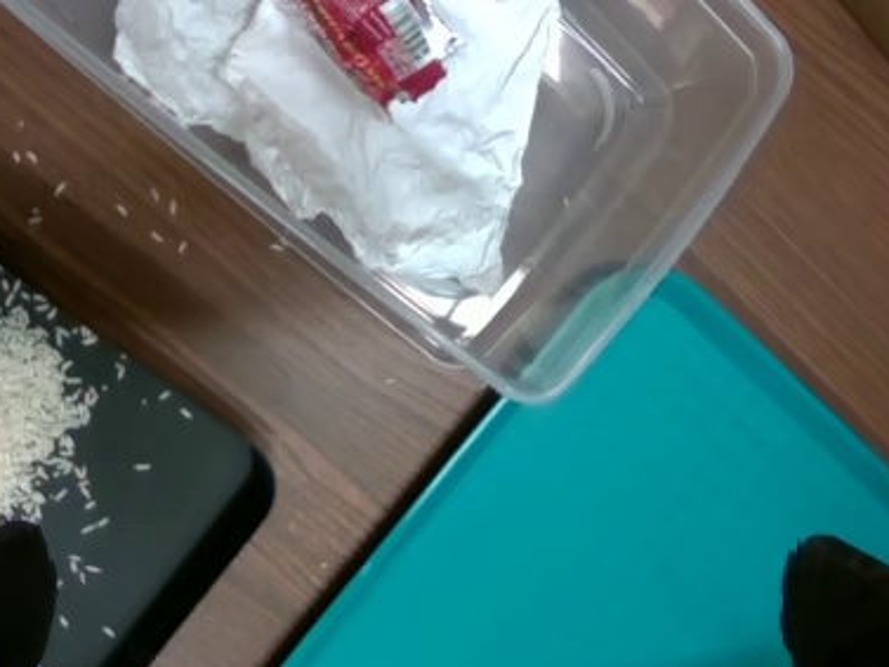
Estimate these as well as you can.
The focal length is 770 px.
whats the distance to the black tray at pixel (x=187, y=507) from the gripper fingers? 31.0 centimetres
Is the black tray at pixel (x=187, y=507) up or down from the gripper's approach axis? down
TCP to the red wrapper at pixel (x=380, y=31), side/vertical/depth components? left 1.9 centimetres; up 2.7 centimetres; forward 28.9 centimetres
